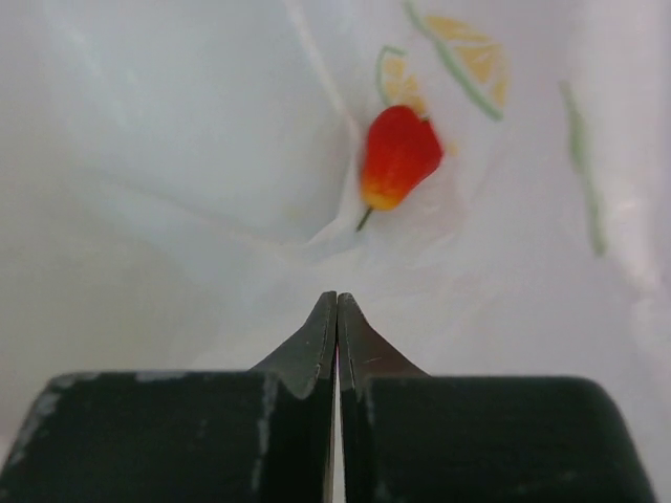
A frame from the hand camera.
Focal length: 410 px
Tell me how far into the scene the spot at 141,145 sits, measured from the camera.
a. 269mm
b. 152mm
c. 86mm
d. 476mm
a
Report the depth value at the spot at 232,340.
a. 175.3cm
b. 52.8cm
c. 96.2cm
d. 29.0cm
d
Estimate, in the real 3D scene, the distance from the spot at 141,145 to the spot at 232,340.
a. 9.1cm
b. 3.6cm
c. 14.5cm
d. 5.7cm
c
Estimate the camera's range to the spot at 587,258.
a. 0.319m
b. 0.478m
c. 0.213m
b
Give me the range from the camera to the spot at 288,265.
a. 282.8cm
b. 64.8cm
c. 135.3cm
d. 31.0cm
d
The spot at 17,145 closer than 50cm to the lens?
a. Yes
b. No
a
